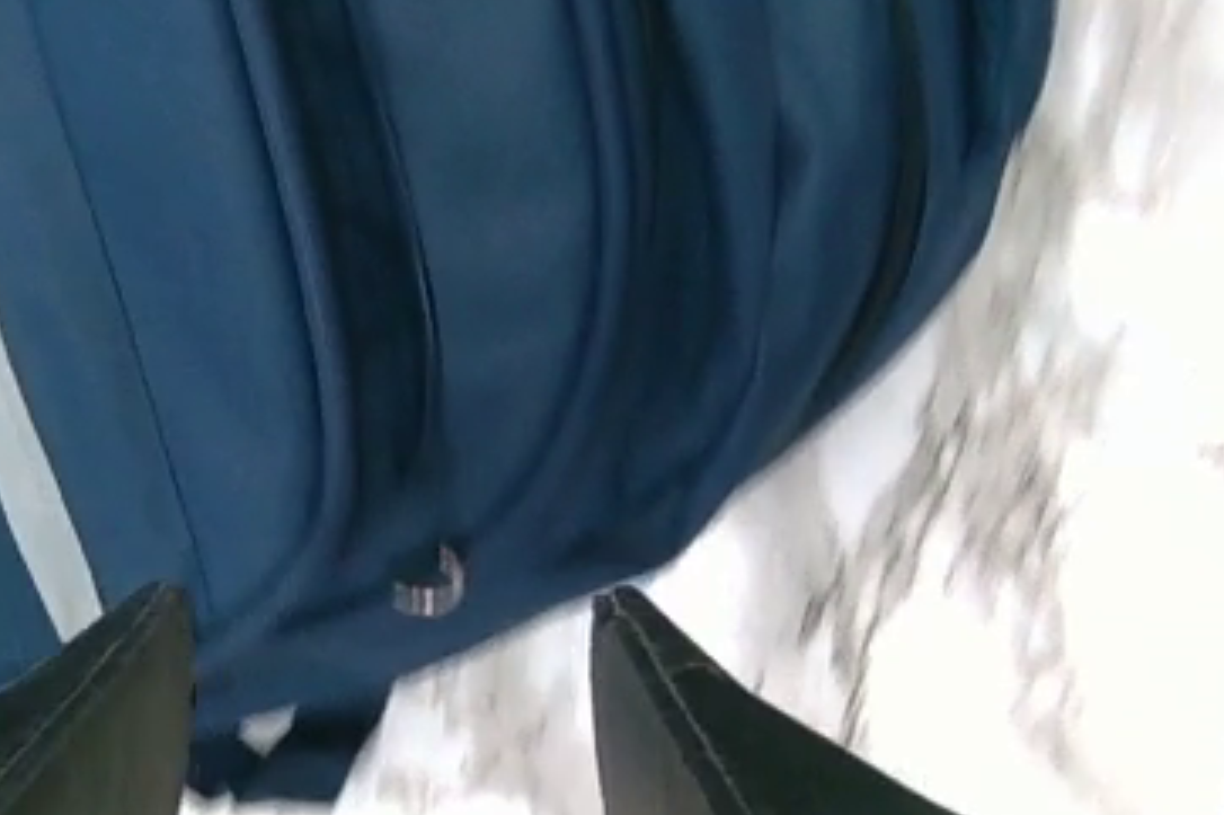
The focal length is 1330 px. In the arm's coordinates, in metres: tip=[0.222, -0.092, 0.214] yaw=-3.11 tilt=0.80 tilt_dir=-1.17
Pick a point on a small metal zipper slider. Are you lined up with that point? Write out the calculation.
Small metal zipper slider: pixel (431, 583)
Going straight down, the gripper lands at: (590, 491)
Gap right in the image ≈ -0.024 m
Gap up in the image ≈ -0.014 m
Image right, in the arm's axes = (cos(yaw), sin(yaw)) = (cos(-3.11), sin(-3.11)) = (-1.000, -0.032)
Image up, in the arm's axes = (-sin(yaw), cos(yaw)) = (0.032, -1.000)
Move = gap right × image right + gap up × image up = -0.024 × (-1.000, -0.032) + (-0.014) × (0.032, -1.000) = (0.024, 0.015) m
Target = tip + move = (0.222, -0.092) + (0.024, 0.015) = (0.246, -0.077) m
Distance to move = √(0.024² + 0.015²) = 0.028 m
Lined up (within 0.02 m)? 0.028 ≥ 0.02, so no
